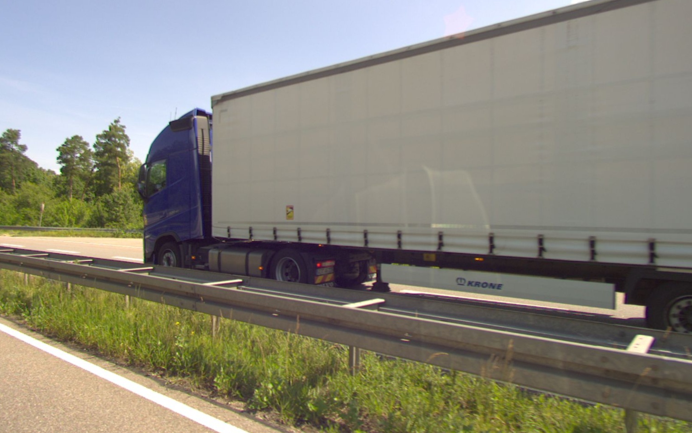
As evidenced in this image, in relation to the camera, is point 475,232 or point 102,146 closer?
point 475,232

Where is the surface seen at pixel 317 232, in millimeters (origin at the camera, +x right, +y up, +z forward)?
(-494, -271, 7897)

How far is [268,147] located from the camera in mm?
9893

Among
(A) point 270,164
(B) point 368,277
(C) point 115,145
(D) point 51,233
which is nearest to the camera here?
(B) point 368,277

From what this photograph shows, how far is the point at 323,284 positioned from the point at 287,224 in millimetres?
3074

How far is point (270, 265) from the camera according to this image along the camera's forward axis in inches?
338

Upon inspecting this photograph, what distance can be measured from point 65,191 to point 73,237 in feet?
163

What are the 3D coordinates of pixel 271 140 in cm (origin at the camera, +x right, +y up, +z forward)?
(-140, 140, 853)

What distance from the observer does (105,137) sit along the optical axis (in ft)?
236

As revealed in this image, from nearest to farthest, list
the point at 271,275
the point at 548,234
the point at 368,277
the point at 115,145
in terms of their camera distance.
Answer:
the point at 548,234, the point at 368,277, the point at 271,275, the point at 115,145

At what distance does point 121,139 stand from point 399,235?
251 feet

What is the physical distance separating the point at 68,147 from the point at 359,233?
82.4 m

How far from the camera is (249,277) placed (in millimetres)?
9090

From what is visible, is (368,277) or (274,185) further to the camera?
(274,185)

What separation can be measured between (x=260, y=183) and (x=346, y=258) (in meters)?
2.39

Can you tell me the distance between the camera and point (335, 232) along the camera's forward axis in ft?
25.3

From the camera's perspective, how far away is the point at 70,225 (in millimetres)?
35981

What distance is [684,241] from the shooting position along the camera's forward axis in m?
5.23

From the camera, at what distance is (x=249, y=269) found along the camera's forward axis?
29.7 ft

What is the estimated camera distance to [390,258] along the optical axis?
898cm

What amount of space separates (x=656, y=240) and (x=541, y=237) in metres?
1.14

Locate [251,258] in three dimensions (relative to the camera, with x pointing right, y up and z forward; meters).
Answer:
(-1.94, -0.83, 9.19)

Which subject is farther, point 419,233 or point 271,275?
point 271,275
